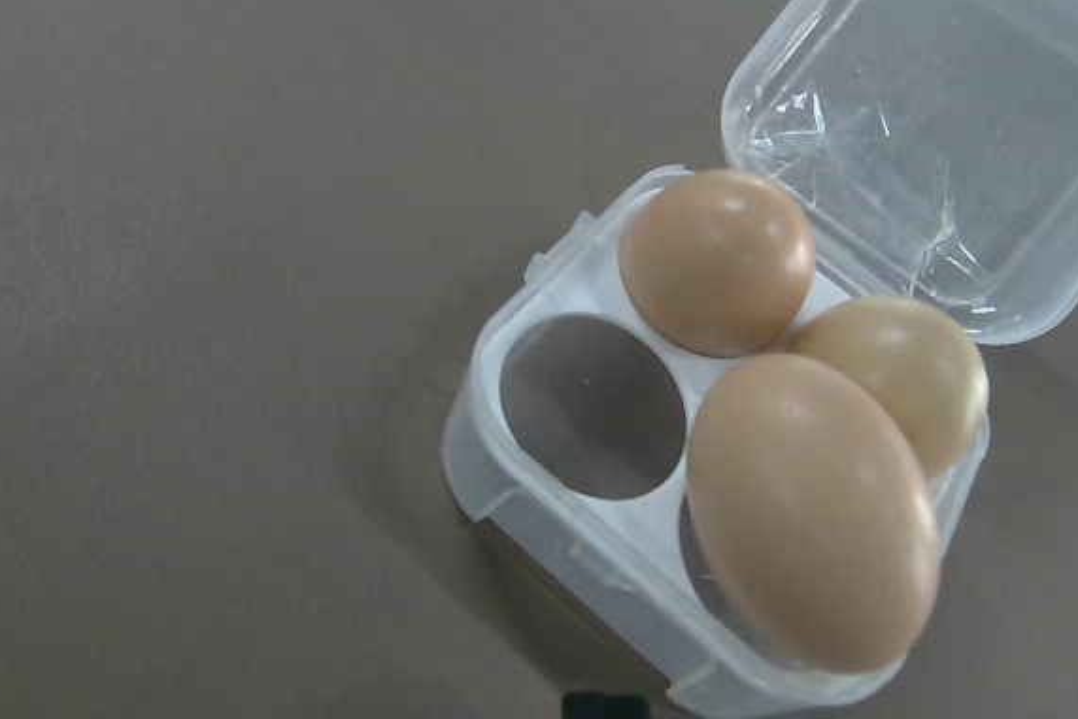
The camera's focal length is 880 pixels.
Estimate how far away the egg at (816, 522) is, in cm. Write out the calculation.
Actual span ≈ 5.5 cm
Edge pixels: (738, 366), (887, 663)
Span in the image = √((887 − 738)² + (663 − 366)²) = 332 px
Depth = focal length × actual span / span in the image = 880 × 5.5 / 332 = 14.6 cm
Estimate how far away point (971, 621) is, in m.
0.218
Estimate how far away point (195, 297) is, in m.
0.201
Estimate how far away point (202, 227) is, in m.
0.212
